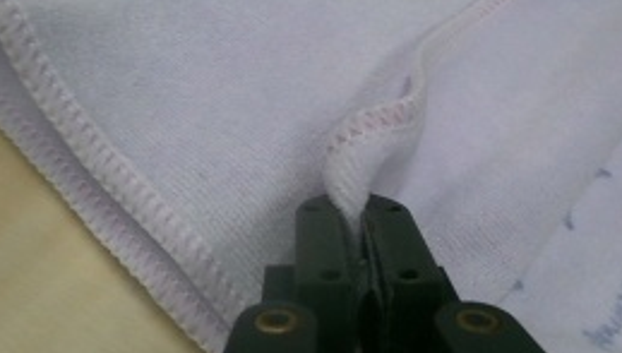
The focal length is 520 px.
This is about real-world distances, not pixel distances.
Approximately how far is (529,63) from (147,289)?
15.2 cm

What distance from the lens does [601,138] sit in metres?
0.18

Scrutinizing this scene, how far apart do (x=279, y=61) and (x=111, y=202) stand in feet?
0.21

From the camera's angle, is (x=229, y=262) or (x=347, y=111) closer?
(x=229, y=262)

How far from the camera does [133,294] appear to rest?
116 mm

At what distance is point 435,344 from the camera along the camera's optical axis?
0.07m

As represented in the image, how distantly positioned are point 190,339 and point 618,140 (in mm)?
157

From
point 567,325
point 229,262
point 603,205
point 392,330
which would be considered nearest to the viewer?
point 392,330

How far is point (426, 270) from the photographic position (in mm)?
77

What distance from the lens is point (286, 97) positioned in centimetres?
13.7

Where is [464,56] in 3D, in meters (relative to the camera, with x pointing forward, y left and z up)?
(0.178, -0.051, 0.040)

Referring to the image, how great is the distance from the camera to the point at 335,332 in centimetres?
7.5

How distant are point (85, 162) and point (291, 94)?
58mm

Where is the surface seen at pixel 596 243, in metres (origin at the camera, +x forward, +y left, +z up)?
(0.151, -0.082, -0.019)

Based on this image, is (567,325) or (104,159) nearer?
(104,159)

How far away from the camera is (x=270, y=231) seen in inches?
4.23

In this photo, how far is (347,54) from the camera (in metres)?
0.16

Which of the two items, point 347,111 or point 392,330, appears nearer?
point 392,330

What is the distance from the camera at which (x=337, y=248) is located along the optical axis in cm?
8.6

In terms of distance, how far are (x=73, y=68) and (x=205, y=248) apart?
0.05m

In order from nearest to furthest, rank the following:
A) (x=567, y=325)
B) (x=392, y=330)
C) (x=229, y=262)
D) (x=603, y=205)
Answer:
(x=392, y=330)
(x=229, y=262)
(x=567, y=325)
(x=603, y=205)

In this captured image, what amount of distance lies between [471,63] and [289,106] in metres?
0.08

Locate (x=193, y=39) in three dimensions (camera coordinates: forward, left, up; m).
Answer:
(0.136, 0.031, 0.035)
